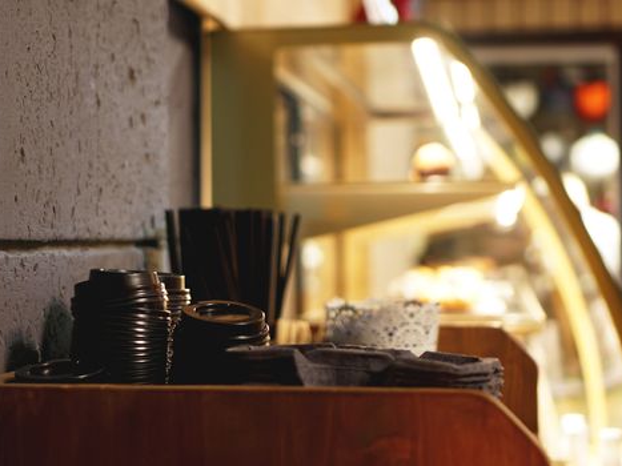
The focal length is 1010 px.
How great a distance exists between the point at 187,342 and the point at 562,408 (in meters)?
2.08

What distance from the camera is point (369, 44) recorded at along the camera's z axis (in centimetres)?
199

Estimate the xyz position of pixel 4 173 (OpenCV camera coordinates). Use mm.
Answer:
(-338, -65, 1107)

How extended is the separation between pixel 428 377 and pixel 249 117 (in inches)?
51.7

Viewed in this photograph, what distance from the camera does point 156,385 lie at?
986 mm

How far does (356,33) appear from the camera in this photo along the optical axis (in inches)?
77.6

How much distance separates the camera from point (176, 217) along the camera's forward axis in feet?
5.44

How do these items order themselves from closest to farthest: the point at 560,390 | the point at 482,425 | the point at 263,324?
the point at 482,425 < the point at 263,324 < the point at 560,390

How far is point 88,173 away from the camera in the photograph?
1.34 metres

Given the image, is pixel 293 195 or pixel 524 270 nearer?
pixel 293 195

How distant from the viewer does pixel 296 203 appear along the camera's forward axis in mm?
2228

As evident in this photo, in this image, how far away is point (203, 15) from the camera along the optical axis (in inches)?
82.6

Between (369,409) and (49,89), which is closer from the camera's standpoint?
(369,409)

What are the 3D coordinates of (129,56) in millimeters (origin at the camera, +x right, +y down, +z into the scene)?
(-269, -262, 1492)

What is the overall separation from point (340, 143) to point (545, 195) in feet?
8.47

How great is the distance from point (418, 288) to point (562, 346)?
1.78 feet

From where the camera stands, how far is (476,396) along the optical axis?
0.86 m

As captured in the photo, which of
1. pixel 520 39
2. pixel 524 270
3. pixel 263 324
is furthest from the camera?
pixel 520 39

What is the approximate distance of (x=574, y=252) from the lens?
2377mm

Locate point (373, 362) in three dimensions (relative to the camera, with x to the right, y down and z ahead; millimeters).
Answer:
(58, 121, 941)

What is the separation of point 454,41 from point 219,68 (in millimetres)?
587

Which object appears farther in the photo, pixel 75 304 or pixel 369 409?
pixel 75 304

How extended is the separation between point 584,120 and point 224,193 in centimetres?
557
